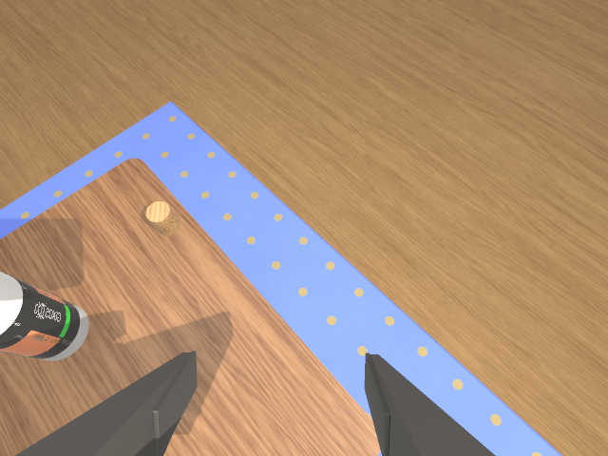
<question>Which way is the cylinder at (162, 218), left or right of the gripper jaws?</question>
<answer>left</answer>
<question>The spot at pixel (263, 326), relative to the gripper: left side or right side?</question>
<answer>left</answer>
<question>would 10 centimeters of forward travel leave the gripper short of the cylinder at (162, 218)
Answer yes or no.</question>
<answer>yes</answer>
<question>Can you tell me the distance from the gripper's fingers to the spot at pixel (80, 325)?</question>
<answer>25.8 centimeters</answer>
